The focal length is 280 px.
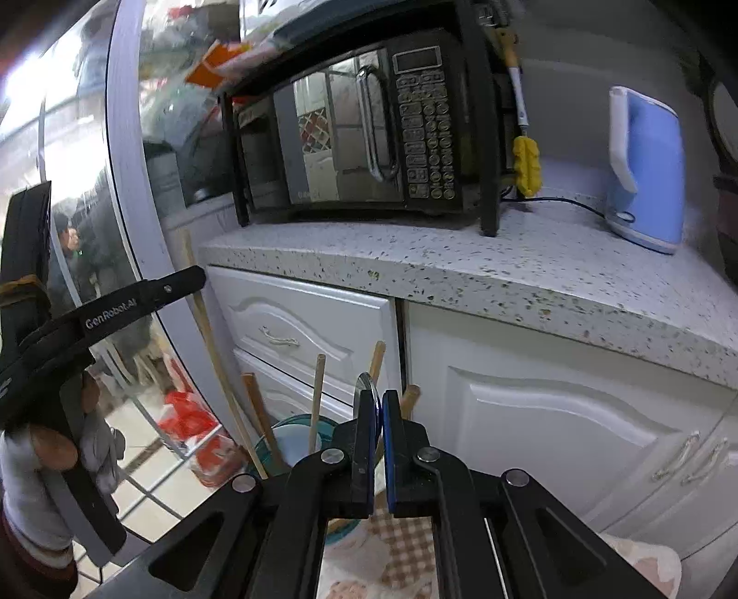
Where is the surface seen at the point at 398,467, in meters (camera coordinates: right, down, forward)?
(0.008, 0.041, 0.076)

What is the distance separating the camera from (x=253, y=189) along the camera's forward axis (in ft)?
1.618

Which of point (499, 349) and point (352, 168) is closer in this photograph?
point (499, 349)

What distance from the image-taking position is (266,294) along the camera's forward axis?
0.427m

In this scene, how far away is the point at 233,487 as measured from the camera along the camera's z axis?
2.40 inches

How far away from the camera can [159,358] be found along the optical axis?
3.436 feet

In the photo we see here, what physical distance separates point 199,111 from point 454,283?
0.719m

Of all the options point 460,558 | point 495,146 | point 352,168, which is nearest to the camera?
point 460,558

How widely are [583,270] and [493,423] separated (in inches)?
8.52

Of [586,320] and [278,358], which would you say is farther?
[278,358]

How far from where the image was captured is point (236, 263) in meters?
0.441

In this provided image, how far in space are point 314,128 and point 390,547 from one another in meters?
0.563

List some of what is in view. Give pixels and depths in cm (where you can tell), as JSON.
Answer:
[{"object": "cup", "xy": [288, 426], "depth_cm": 24.8}, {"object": "patterned cloth", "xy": [406, 549], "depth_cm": 24.7}, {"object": "metal spoon", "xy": [363, 385]}]

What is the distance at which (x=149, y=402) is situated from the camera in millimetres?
1199

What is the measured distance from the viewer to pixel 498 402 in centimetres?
30.7

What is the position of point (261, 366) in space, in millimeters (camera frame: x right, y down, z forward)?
(-241, 85, 584)

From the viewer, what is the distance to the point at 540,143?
43.5 centimetres

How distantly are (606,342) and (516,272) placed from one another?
0.101 metres
